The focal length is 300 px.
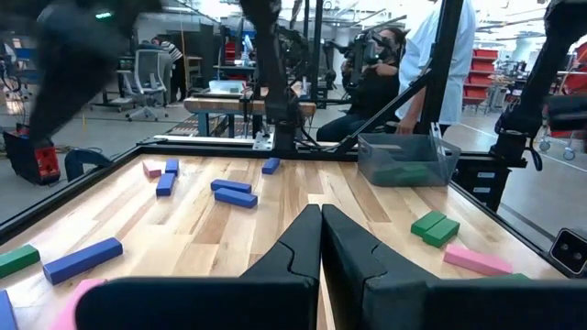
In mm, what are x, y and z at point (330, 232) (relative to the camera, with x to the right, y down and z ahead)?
(10, 18, 84)

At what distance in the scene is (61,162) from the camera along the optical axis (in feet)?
9.905

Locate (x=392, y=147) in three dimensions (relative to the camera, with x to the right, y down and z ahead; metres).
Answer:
(0.241, -0.051, 0.741)

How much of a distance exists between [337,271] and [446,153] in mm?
687

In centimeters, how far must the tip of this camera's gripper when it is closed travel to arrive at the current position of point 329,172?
59.1

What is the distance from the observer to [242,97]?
1.806m

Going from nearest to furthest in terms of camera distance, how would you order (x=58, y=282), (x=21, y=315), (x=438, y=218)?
(x=21, y=315), (x=58, y=282), (x=438, y=218)

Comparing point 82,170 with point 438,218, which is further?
point 82,170

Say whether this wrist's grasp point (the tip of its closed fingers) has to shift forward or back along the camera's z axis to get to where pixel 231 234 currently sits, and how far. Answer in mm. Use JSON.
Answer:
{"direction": "forward", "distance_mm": 324}

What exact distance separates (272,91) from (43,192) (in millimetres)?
2710

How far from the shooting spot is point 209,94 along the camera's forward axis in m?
1.952

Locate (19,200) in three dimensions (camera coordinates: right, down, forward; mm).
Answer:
(-2174, 258, 2320)

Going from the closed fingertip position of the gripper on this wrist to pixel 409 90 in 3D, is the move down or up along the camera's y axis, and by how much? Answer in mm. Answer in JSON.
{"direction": "up", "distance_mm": 208}

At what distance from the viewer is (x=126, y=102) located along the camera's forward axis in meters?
5.028

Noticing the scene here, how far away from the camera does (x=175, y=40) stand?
4.480 metres

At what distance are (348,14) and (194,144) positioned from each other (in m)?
3.624

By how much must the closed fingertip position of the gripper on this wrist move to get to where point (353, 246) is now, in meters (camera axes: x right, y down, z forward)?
(0.004, 0.000, -0.037)

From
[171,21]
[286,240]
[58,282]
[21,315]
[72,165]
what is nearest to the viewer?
[286,240]

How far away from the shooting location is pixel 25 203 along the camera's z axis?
227.8 cm

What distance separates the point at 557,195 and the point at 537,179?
44.4 cm

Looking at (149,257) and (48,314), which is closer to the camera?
(48,314)

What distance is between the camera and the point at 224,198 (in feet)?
1.735

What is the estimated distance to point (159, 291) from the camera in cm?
3.4

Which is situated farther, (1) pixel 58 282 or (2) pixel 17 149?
(2) pixel 17 149

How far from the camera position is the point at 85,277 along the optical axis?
13.24 inches

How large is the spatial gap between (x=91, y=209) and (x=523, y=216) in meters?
2.963

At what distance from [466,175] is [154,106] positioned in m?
5.009
